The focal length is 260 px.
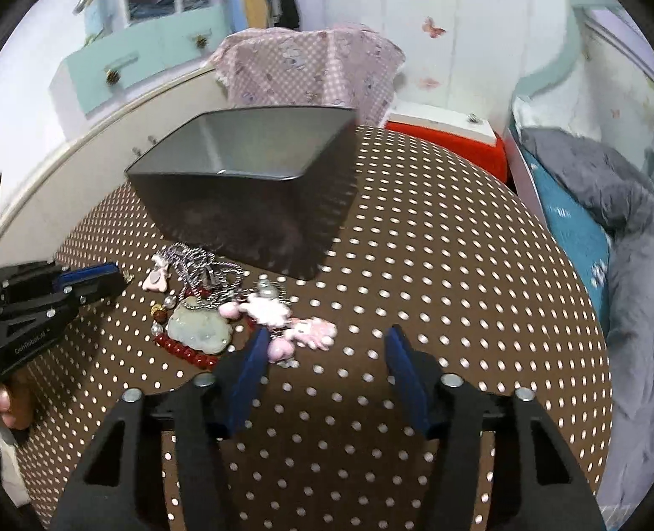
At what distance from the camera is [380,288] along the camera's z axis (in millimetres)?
143

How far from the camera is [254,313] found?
0.124 metres

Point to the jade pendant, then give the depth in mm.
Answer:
(199,328), 126 mm

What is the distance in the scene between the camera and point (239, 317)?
0.137m

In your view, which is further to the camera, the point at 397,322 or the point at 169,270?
the point at 169,270

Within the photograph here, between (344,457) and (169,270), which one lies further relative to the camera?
(169,270)

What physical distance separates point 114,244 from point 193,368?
169mm

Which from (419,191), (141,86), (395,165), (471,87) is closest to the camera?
(419,191)

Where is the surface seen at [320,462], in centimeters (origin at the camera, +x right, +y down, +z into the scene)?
(-0.3, 8.5, 9.0)

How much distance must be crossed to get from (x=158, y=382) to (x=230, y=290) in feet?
0.230

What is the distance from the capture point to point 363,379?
0.372ft

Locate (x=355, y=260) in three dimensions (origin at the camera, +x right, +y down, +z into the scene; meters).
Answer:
(0.017, -0.003, 0.157)

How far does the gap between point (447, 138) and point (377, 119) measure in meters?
0.345

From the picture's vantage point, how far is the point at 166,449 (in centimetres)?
8.9

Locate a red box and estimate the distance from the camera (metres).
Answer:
(443, 137), 1.052 metres

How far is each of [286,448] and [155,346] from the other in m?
0.096

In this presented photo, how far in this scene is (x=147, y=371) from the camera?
11.6cm

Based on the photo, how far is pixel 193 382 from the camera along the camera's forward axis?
0.226 feet

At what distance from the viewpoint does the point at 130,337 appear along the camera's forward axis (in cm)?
13.0
